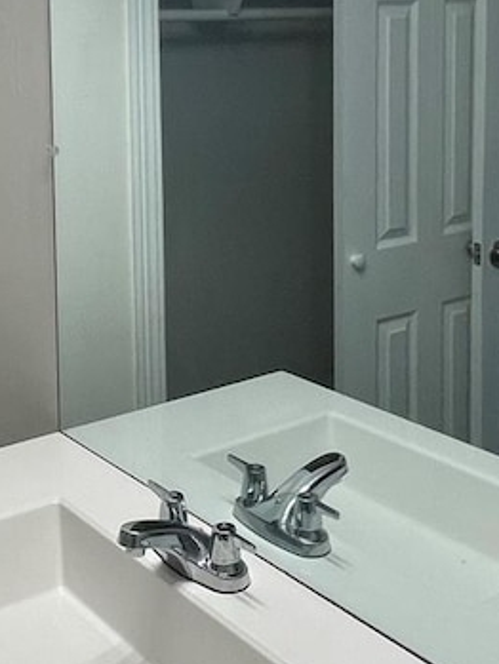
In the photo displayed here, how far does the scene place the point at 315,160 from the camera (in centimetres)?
128

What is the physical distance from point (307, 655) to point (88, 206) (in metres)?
0.78

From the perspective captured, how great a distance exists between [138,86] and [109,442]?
549 mm

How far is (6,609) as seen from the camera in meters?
1.48

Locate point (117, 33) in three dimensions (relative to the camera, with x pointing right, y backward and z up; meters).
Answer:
(-0.20, -1.55, 0.45)

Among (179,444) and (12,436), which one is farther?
(12,436)

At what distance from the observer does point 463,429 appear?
117cm

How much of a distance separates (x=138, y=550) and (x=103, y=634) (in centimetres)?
18

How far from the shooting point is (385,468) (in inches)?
50.7

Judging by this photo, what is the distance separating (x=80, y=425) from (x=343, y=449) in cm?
56

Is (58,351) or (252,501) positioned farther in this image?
(58,351)

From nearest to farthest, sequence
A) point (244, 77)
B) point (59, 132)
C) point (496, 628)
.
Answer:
point (496, 628), point (244, 77), point (59, 132)

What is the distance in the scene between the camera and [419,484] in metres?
1.25

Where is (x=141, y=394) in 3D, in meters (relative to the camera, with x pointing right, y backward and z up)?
(-0.16, -1.64, -0.09)

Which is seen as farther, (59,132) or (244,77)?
(59,132)

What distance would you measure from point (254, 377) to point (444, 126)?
0.49 meters

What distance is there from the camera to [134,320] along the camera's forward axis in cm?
165

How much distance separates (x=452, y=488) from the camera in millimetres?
1210

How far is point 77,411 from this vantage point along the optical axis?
5.71 feet

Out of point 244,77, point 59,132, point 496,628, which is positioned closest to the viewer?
point 496,628

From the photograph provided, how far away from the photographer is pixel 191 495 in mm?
1514

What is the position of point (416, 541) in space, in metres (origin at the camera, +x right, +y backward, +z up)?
(0.19, -1.27, -0.23)

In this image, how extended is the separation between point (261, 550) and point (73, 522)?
29 cm
